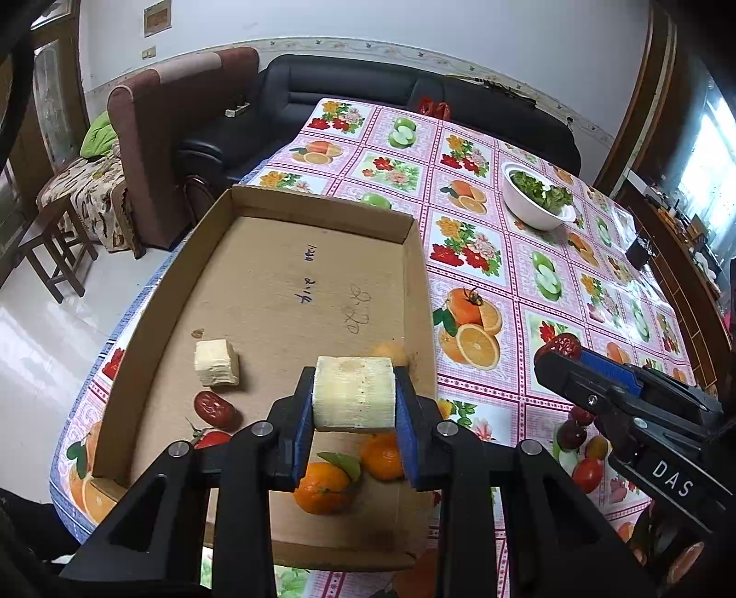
> Depth of the pale peeled chunk @ (354, 395) from the viewer?
A) 31.6 centimetres B) 10.0 centimetres C) 5.6 centimetres D) 17.8 centimetres
B)
> Depth of the cardboard tray @ (284, 295) from the viewer?
A) 15.2 centimetres B) 24.0 centimetres
B)
> Depth of the surface at (531, 341) from the viewer?
A) 18.0 centimetres B) 25.5 centimetres
B)
> Depth of the surface at (511, 110) from the viewer?
A) 107.5 centimetres B) 164.5 centimetres
A)
> Depth of the surface at (414, 226) from the viewer?
A) 28.2 centimetres B) 14.4 centimetres
A)
> Depth of the surface at (192, 388) from the viewer?
A) 17.8 centimetres B) 35.8 centimetres
A)
> Would you say the surface at (333, 354) or the surface at (497, 115) is farther from the camera?
A) the surface at (333, 354) B) the surface at (497, 115)
B)
